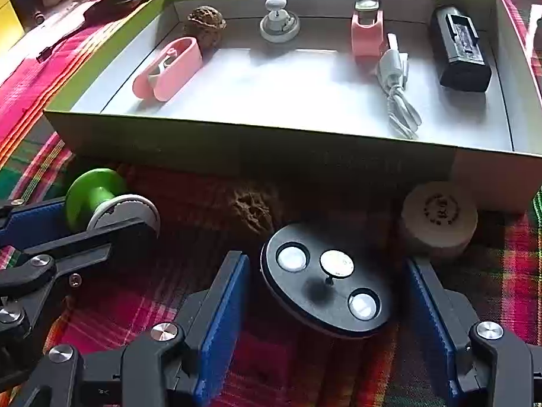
The distance from the camera to the black round disc at <323, 275> is 104 mm.
The black round disc at <323, 275> is approximately 43 mm in width.
The spool at <95, 200> and the black round disc at <323, 275> are 97 mm apart.
